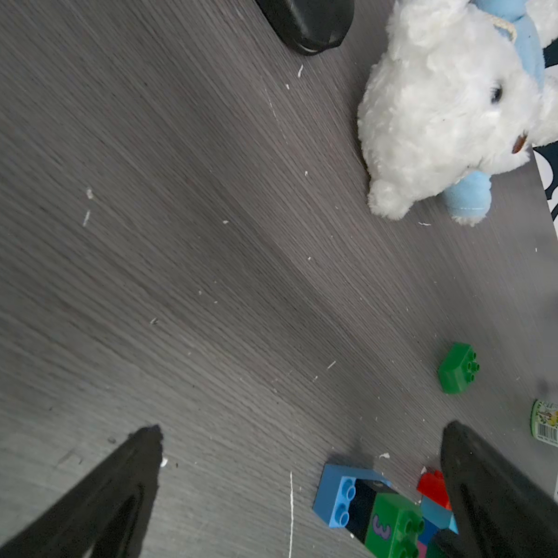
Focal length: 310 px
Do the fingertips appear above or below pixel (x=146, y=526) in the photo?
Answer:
above
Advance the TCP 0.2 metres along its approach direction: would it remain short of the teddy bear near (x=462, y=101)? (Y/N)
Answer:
N
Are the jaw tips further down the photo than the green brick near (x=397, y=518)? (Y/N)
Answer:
N
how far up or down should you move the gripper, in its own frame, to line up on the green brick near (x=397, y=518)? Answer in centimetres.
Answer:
down: 13.9
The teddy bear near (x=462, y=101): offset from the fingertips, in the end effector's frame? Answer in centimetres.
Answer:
right: 9.9 / up: 8.7 / forward: 14.7
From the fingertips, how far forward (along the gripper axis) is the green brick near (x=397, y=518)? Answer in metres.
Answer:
0.050
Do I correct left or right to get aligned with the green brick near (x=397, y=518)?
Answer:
right
